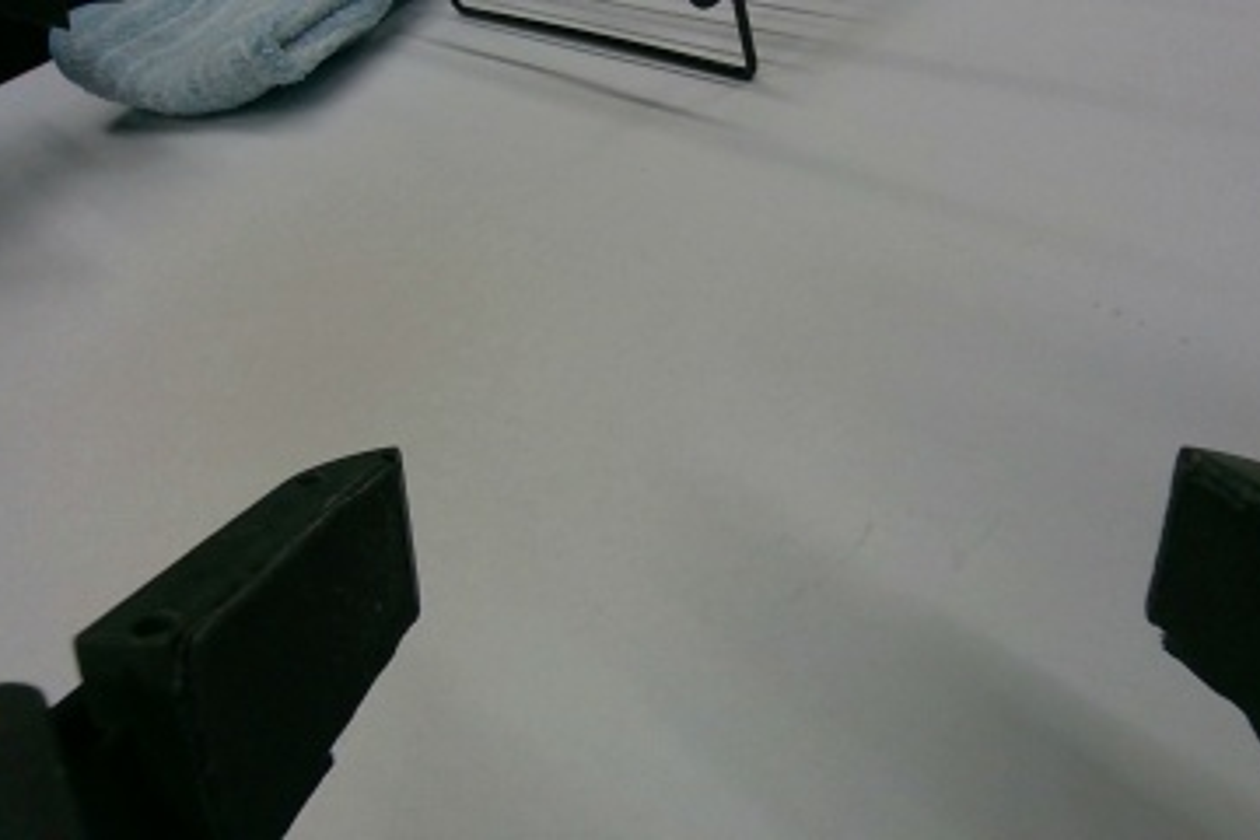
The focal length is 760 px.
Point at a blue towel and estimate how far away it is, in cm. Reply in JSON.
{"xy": [173, 57], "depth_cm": 35.4}
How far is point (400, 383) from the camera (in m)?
0.213
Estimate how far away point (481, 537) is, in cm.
17.3
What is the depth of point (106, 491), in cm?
21.2
